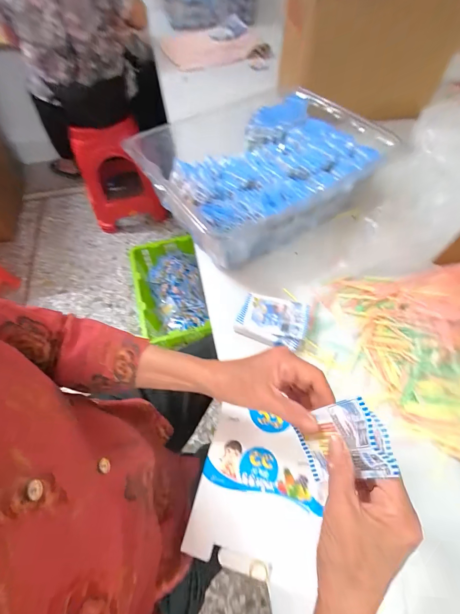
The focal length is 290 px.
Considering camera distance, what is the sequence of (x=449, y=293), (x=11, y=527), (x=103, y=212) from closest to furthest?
1. (x=11, y=527)
2. (x=449, y=293)
3. (x=103, y=212)

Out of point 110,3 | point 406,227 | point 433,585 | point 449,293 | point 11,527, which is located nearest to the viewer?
point 11,527

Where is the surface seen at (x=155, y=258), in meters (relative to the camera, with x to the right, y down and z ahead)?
(-0.324, -0.214, 1.254)

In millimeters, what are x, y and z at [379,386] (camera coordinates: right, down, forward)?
(223, 119, 429)

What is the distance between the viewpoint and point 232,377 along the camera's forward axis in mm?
293

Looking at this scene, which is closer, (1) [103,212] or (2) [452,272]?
(2) [452,272]

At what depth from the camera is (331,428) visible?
0.888 feet

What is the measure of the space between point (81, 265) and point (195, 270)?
23.05 inches

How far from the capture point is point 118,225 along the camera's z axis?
144.2cm

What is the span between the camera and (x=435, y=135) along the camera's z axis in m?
0.645

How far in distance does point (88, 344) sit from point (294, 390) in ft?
0.798

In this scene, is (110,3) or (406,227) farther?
(110,3)

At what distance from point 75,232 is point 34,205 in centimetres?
30.0

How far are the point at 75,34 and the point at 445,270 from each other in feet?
3.705

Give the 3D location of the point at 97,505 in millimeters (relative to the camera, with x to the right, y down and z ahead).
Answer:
(-121, 181, 262)

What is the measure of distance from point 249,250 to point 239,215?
7.0 centimetres

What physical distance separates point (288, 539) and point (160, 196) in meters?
0.616

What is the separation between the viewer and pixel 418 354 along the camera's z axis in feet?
1.409

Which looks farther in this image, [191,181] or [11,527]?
[191,181]

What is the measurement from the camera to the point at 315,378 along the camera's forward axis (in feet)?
0.930

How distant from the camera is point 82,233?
1458 mm

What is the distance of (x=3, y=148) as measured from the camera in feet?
4.940

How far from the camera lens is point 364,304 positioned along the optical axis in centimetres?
49.6
